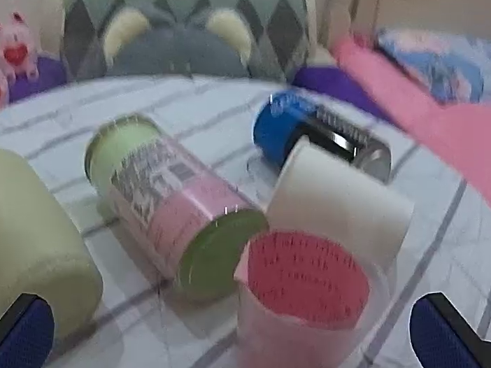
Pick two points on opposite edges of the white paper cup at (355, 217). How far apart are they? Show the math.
Physical span ≈ 8.7 cm
Edges: (277, 179), (403, 240)
Span in pixels = √((403 - 277)² + (240 - 179)²) = 140 px
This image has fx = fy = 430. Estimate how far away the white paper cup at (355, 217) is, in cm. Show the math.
Depth = focal length × physical span / span in pixels = 430 × 8.7 / 140 = 26.7 cm
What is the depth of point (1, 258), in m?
0.183
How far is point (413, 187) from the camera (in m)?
0.373
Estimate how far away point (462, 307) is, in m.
0.250
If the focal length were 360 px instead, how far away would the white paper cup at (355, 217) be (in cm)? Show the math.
Depth = focal length × physical span / span in pixels = 360 × 8.7 / 140 = 22.4 cm
